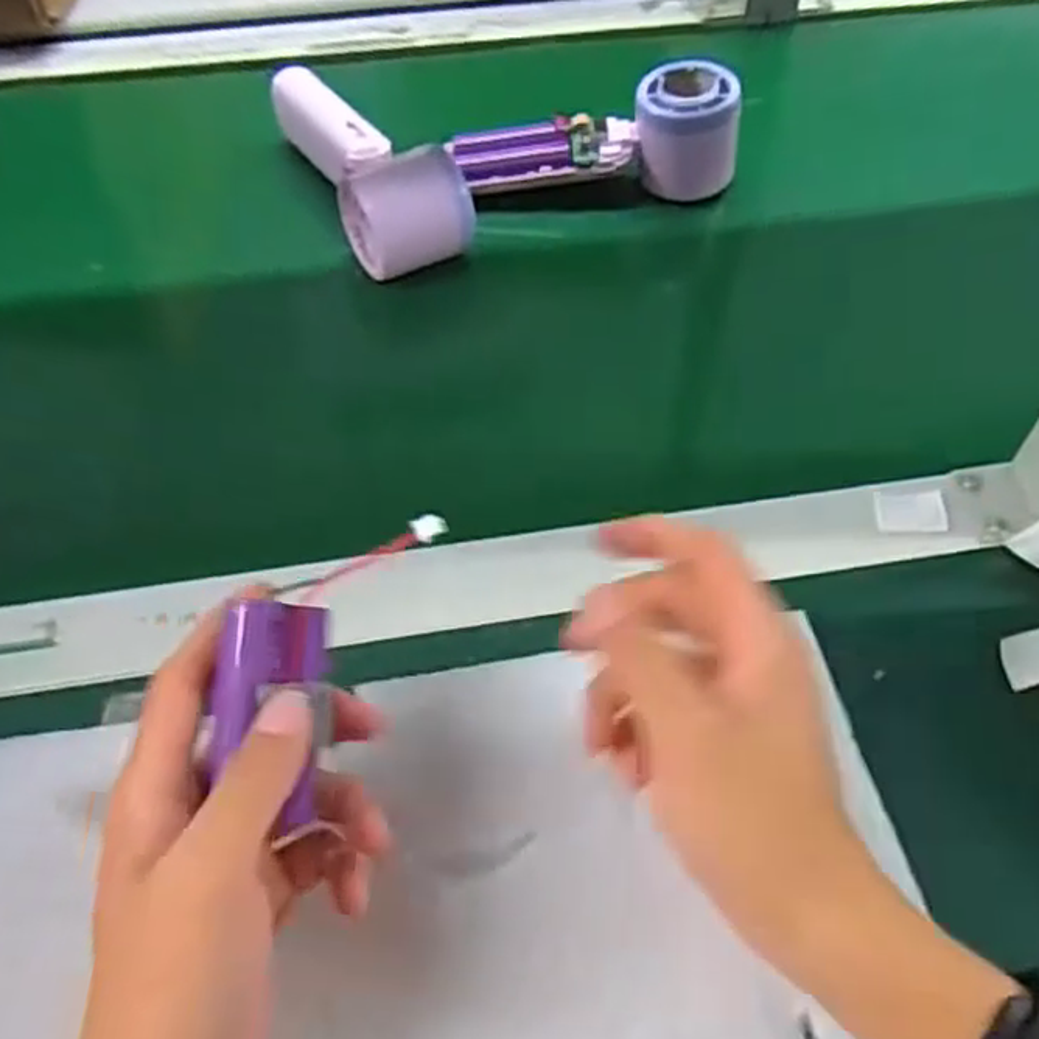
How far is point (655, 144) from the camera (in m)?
0.54
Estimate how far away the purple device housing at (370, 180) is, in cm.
55.8
